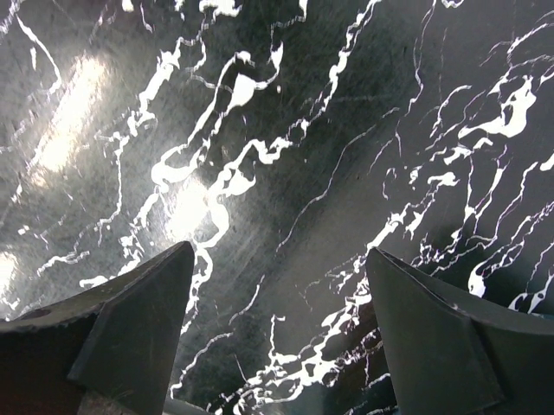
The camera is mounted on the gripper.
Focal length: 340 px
Comparing the spot at (x=69, y=305) with the spot at (x=275, y=285), the object at greater depth is the spot at (x=275, y=285).
In the real scene, the spot at (x=69, y=305) and the spot at (x=275, y=285) are separated by 0.195 m, point to point.
The distance between the lens and the spot at (x=152, y=273) is 0.107 m.
Comparing how far the spot at (x=133, y=102) and the spot at (x=3, y=281) are from the camera, the nearer is the spot at (x=133, y=102).
The camera is separated from the spot at (x=127, y=394) by 0.089 m.
The spot at (x=45, y=257) has a depth from the camera of 0.243 m.
